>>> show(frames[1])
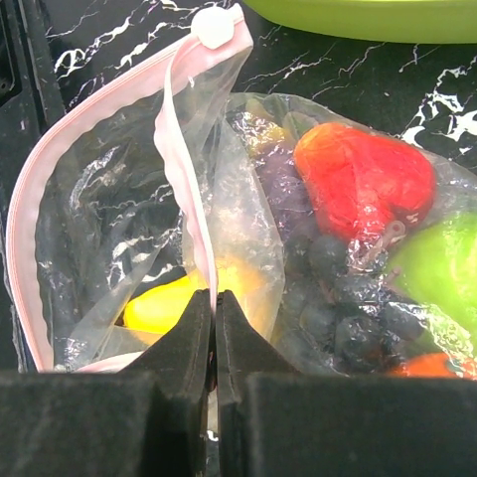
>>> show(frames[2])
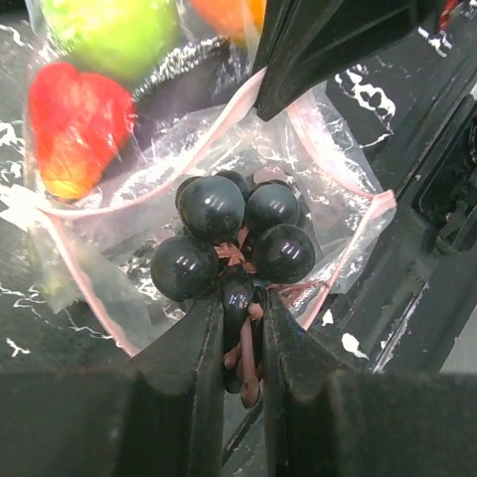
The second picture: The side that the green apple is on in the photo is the left.
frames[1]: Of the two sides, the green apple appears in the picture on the right.
